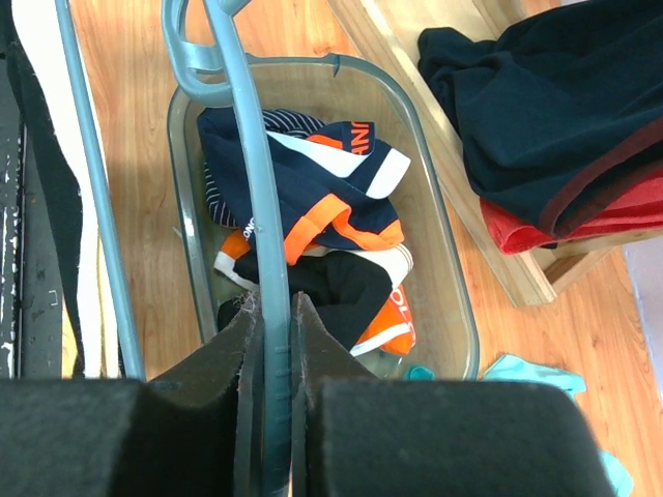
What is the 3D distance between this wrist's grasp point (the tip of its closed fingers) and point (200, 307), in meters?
0.213

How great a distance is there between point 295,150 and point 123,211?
0.177m

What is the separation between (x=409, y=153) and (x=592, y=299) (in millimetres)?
343

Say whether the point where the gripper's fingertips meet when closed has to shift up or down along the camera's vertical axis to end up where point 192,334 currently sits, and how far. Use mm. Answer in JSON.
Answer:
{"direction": "down", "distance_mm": 63}

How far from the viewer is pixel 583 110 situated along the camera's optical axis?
0.486 m

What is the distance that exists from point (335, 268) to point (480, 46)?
0.392 m

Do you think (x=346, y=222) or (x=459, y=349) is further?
(x=459, y=349)

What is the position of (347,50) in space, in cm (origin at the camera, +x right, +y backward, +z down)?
(1.9, -55.4, -24.7)

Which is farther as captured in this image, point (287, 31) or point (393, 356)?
point (287, 31)

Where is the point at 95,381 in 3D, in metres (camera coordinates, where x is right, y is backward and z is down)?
(-0.018, -0.033, 0.010)

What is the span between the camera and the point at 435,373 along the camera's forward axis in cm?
47.3

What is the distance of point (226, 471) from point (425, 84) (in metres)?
0.523

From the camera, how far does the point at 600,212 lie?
1.244 feet

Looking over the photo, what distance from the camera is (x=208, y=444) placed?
0.050 m

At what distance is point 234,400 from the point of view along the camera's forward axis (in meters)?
0.065

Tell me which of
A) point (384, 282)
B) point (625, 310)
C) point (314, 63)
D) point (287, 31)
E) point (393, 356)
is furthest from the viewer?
point (625, 310)

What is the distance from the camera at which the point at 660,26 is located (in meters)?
0.476

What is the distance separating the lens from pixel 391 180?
41.1 centimetres

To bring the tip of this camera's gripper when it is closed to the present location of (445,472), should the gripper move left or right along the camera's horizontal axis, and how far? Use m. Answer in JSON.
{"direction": "right", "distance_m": 0.024}

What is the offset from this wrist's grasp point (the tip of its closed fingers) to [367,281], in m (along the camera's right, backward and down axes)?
(0.045, -0.219, 0.008)

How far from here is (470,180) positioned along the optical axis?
1.588ft

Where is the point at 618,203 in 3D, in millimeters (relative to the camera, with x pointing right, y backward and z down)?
(224, -362, -35)

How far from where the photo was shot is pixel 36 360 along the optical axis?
0.365m

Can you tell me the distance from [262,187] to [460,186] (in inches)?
17.80

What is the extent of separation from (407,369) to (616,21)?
459mm

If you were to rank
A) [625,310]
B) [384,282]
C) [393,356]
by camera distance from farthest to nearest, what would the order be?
[625,310]
[393,356]
[384,282]

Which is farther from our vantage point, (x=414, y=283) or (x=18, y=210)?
(x=414, y=283)
